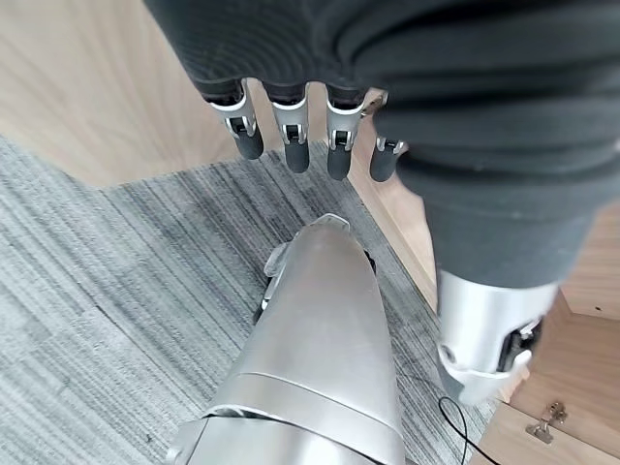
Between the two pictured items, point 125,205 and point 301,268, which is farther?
point 125,205

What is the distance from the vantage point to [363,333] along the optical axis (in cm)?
16.9

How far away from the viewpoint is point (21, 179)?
0.480 meters

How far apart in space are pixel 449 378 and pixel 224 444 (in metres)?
0.092

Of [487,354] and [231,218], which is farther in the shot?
[231,218]

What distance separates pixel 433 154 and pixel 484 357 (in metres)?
0.053

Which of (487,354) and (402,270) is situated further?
(402,270)

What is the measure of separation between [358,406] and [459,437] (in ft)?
2.834

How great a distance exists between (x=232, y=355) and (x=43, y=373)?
30.1 cm

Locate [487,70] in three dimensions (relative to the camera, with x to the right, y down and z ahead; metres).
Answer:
(0.024, -0.025, 0.043)

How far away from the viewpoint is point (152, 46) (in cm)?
18.5

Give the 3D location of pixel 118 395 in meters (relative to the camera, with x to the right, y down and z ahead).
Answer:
(-0.345, 0.254, 0.528)

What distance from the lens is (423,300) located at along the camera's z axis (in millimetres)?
754

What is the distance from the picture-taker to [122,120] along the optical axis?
0.880 feet

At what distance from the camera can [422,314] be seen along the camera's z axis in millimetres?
753

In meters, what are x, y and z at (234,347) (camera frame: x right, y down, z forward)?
(-0.161, 0.191, 0.595)

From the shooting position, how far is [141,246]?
1.770 ft

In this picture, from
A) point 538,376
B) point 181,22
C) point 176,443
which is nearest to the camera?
point 181,22

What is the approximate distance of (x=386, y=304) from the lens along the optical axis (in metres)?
0.717

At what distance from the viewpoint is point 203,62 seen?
0.243 feet

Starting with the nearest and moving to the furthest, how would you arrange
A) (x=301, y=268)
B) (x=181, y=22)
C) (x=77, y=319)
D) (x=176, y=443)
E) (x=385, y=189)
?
1. (x=181, y=22)
2. (x=176, y=443)
3. (x=301, y=268)
4. (x=77, y=319)
5. (x=385, y=189)

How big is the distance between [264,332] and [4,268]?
558mm

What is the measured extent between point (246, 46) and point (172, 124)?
0.972ft
